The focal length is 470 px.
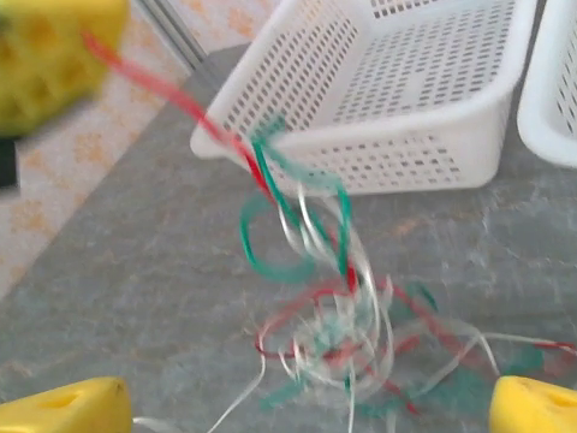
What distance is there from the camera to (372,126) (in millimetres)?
279

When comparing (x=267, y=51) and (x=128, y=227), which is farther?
(x=128, y=227)

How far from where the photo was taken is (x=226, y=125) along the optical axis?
1.361 feet

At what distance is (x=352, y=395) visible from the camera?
0.936 ft

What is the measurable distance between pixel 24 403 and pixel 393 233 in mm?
309

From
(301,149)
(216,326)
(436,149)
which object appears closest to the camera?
(436,149)

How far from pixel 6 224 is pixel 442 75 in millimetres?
626

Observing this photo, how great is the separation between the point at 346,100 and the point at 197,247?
0.222m

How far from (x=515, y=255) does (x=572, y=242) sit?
0.112 ft

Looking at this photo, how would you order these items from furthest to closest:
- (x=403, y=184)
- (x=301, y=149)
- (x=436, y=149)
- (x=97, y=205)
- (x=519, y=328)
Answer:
1. (x=97, y=205)
2. (x=403, y=184)
3. (x=301, y=149)
4. (x=436, y=149)
5. (x=519, y=328)

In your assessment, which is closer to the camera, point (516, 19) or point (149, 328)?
point (516, 19)

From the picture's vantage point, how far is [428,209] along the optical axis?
1.175ft

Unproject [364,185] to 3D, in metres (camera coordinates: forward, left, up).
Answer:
(0.375, -0.061, 0.024)

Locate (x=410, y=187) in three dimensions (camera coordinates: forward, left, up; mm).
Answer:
(357, -94, 23)

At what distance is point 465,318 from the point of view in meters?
0.287

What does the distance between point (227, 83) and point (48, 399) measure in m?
0.387

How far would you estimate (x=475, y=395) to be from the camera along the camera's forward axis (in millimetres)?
256

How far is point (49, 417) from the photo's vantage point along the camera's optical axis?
74 mm

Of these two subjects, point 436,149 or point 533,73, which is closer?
point 533,73

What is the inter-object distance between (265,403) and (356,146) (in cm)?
18.7

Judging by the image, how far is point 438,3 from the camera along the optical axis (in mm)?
511

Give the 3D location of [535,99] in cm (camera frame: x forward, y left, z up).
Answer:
(22.6, -12.2, 5.8)

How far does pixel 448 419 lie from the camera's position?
25.5 cm
